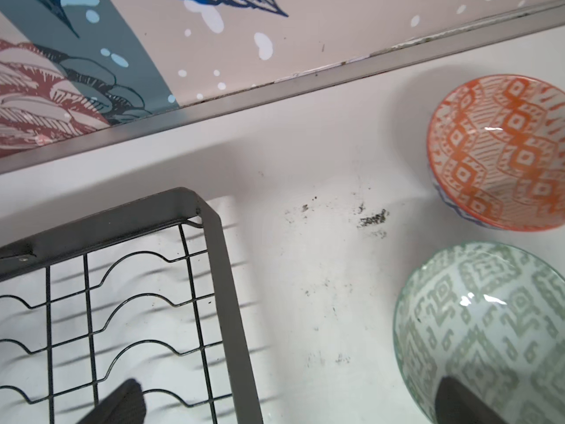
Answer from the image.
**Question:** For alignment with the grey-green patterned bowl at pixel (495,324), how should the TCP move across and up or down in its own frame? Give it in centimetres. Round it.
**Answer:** right: 16; down: 8

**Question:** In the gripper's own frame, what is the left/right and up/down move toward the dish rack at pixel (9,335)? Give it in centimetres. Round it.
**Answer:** left: 24; down: 11

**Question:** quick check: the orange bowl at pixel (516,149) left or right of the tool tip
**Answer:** right

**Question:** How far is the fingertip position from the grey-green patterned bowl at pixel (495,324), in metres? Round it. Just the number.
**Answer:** 0.20

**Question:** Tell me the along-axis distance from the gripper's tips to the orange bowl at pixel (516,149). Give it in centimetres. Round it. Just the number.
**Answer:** 19

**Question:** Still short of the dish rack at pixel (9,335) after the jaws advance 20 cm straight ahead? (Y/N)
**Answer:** N

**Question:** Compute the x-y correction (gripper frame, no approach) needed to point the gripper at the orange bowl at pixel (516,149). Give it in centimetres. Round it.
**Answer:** right: 19; up: 3

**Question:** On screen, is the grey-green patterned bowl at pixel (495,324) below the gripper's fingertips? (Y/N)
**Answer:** N

